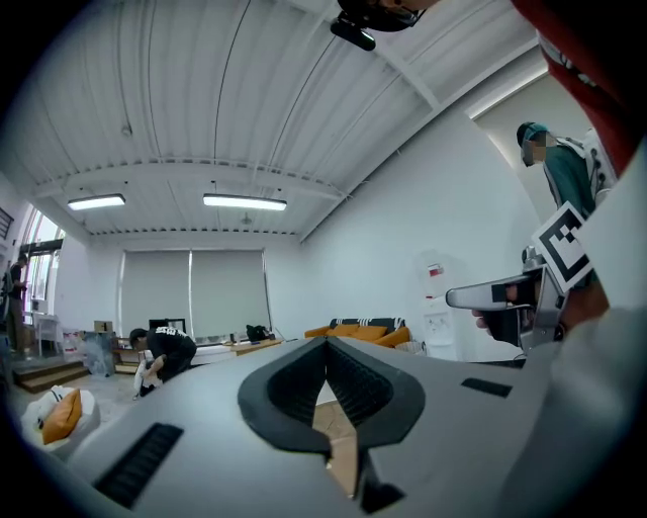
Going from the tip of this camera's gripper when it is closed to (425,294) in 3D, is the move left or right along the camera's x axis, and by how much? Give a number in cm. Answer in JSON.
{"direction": "right", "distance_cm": 97.3}

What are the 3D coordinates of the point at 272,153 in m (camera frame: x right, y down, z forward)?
(-0.644, -1.339, 1.621)

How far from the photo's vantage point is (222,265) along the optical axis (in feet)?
10.196

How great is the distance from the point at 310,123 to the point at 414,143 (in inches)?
51.21

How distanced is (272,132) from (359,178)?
1.343m

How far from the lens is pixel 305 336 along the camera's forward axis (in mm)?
2628

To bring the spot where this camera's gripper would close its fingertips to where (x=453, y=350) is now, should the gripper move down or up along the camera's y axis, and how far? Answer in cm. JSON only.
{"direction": "down", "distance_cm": 72.9}

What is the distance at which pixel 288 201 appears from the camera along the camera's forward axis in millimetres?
2660

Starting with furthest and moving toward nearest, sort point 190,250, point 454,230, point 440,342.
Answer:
point 190,250 → point 454,230 → point 440,342

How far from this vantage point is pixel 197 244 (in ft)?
9.153

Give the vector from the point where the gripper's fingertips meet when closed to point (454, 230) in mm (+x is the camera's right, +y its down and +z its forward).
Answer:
(1303, -363, 1147)

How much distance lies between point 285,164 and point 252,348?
2850mm

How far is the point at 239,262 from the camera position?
3.301 metres

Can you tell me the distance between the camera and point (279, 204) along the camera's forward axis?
2.115 metres

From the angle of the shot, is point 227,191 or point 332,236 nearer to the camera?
point 227,191

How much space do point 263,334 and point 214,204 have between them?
2.640 m

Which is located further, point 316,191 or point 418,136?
point 316,191

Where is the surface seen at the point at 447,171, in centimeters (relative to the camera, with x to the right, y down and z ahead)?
(131.5, -95.7, 123.7)

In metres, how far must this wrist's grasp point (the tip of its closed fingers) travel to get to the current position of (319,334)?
2.894

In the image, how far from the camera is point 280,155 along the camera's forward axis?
1.693m

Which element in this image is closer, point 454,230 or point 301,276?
point 454,230

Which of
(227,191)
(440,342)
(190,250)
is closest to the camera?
(440,342)

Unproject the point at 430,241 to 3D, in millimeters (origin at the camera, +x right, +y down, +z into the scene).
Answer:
(1165, -216, 1486)

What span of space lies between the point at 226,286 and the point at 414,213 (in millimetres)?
3711

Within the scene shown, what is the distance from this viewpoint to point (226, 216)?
102.81 inches

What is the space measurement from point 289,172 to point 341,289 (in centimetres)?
214.6

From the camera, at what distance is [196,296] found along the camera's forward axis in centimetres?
266.5
